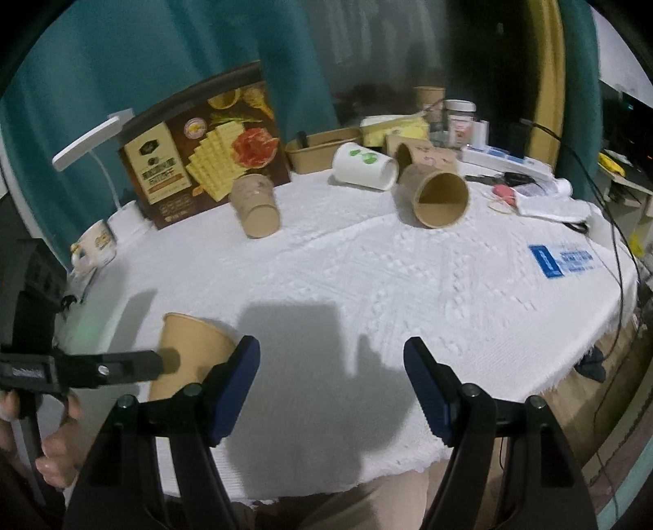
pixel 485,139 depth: 38.2 centimetres
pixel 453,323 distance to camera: 20.1 centimetres
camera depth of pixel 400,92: 64.4 centimetres
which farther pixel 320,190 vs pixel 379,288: pixel 320,190
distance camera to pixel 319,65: 39.6 centimetres
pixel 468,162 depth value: 41.6 centimetres
